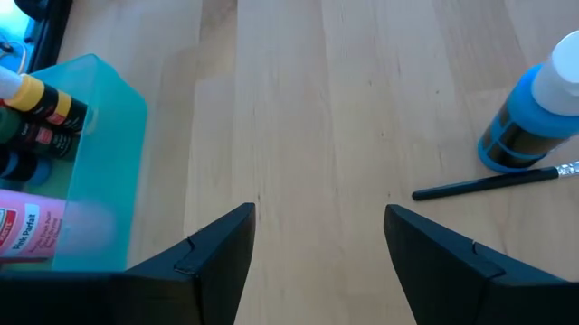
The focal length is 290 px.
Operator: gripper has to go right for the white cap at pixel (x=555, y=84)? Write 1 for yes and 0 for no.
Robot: 1
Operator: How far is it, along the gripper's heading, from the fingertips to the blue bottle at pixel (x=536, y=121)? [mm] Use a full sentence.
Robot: Looking down the gripper's axis, the fingertips are behind the blue bottle at pixel (x=536, y=121) by 32 mm.
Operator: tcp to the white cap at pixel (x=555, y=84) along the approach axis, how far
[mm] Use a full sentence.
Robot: Along the gripper's pointing direction, the white cap at pixel (x=555, y=84) lies ahead of the fingertips by 19 mm.
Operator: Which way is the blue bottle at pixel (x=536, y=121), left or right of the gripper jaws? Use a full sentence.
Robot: To grasp the blue bottle at pixel (x=536, y=121), the jaws have to slide right.
